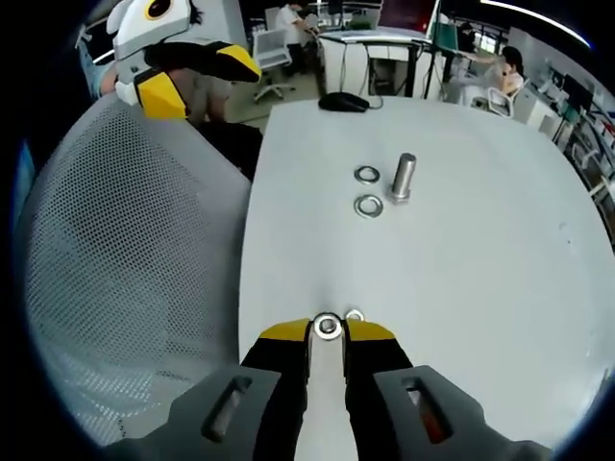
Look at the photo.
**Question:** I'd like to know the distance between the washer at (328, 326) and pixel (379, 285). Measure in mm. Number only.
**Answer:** 85

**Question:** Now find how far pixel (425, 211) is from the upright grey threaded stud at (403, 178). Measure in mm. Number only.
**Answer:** 57

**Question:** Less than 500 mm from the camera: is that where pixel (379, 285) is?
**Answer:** yes

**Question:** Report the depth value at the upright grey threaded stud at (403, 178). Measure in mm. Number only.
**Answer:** 210

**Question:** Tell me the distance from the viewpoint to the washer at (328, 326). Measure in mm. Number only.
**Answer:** 125

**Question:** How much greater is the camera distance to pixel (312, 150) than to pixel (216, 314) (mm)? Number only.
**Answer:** 119

